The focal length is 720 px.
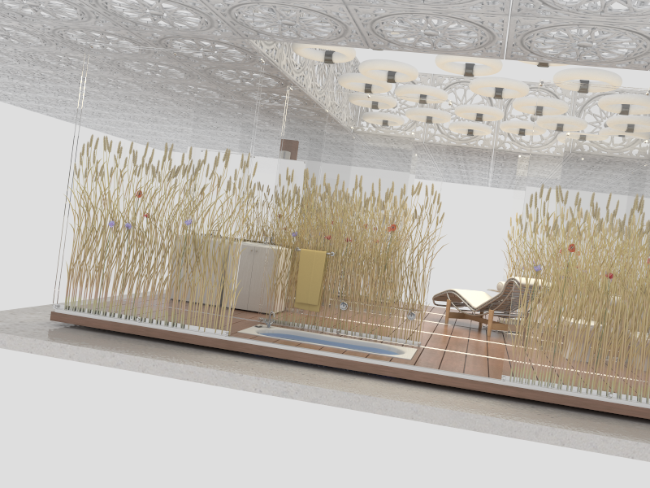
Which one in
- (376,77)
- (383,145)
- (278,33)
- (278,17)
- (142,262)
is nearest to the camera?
(278,17)

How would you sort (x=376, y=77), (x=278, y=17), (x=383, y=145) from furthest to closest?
(x=376, y=77) → (x=383, y=145) → (x=278, y=17)

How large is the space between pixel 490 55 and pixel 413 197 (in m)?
1.84

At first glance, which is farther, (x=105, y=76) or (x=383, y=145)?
(x=383, y=145)

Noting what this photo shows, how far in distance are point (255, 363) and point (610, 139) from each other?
11.9ft

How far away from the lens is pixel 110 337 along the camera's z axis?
6.89 metres

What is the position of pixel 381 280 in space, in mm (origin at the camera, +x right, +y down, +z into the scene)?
(601, 384, 7658)

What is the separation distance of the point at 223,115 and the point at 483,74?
298cm

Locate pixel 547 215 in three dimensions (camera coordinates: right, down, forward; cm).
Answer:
(190, -25, 610)

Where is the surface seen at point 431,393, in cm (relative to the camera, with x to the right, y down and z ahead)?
(91, 127, 613)

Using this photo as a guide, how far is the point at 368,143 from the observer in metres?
7.70

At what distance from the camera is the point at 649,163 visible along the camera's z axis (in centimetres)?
592

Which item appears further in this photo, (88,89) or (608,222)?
(88,89)

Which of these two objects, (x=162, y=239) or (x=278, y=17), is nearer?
(x=278, y=17)

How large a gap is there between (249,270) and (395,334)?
2071mm

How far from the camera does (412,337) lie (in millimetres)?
7585

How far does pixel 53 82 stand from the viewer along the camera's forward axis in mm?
11110

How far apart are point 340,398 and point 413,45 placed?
3083 mm

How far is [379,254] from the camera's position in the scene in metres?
7.67

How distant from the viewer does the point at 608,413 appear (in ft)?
20.3

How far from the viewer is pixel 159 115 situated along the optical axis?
6864 mm

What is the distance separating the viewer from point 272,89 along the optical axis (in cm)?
923

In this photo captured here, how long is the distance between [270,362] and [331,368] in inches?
22.1
